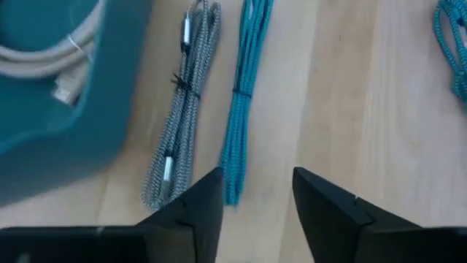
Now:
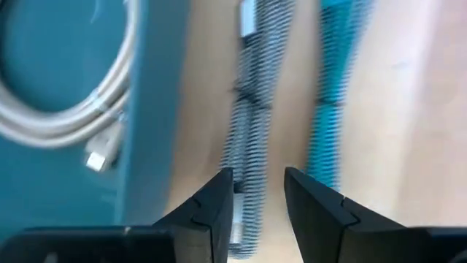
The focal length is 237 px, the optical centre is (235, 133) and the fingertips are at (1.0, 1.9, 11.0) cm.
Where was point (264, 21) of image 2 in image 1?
[198, 33]
